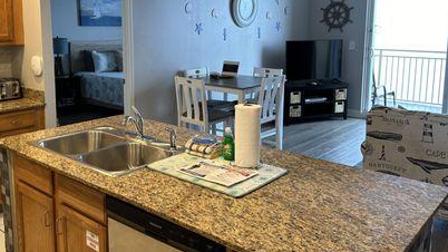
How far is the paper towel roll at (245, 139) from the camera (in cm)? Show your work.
Edges: (247, 103), (246, 167)
Actual size: about 27.9 cm
Size in pixels = sqrt((247 - 246)^2 + (167 - 103)^2) = 64 px
Focal length: about 410 px
Distance = focal length * actual size / size in pixels = 410 * 27.9 / 64 = 178.7 cm
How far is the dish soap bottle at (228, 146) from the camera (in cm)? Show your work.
Edges: (228, 127), (227, 160)
Actual size: about 15.8 cm
Size in pixels = sqrt((228 - 227)^2 + (160 - 127)^2) = 33 px
Distance = focal length * actual size / size in pixels = 410 * 15.8 / 33 = 196.3 cm
